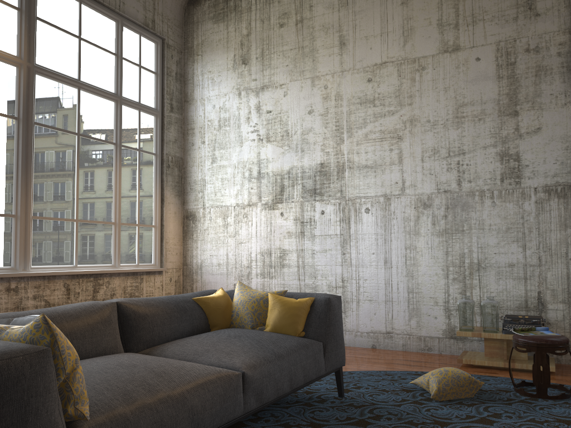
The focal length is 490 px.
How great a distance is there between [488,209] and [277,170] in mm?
2754

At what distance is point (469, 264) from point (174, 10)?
18.4 ft

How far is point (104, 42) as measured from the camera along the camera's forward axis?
250 inches

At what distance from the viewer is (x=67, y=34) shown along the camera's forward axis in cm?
584

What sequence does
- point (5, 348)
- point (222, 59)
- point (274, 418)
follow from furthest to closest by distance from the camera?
point (222, 59) → point (274, 418) → point (5, 348)

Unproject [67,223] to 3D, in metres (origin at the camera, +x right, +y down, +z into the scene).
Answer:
(-2.54, -0.08, 5.77)

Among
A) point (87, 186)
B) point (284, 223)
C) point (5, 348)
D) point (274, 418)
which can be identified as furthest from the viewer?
point (284, 223)

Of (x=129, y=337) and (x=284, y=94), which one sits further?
(x=284, y=94)

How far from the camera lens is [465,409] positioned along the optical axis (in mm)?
3611

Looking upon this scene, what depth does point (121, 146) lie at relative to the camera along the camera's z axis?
6537mm

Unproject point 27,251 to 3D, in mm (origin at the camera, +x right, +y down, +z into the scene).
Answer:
(-2753, 231, 5264)

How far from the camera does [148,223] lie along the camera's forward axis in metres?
6.95

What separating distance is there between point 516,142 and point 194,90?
4.58 metres

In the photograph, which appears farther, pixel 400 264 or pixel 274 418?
pixel 400 264

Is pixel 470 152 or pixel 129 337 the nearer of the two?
pixel 129 337

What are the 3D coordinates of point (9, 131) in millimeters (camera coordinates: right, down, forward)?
(-2884, -1033, 5169)

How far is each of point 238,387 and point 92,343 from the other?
2.96 ft

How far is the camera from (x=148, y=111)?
6999 millimetres

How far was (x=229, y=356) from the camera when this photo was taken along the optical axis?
9.56ft

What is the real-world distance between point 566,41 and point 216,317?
182 inches

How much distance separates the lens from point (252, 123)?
22.9 feet

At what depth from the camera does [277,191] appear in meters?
6.76

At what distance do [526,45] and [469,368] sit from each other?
11.5 feet
